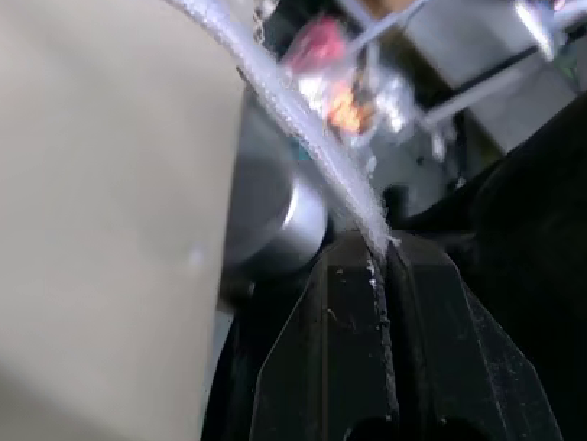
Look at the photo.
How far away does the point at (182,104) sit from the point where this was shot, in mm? The camera is 185 mm from the point at (182,104).
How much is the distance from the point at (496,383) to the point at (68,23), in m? roughly 0.149 m
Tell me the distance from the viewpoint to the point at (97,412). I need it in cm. 12.6 cm, roughly.
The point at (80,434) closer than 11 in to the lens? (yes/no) Yes.
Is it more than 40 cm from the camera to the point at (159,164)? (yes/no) No.
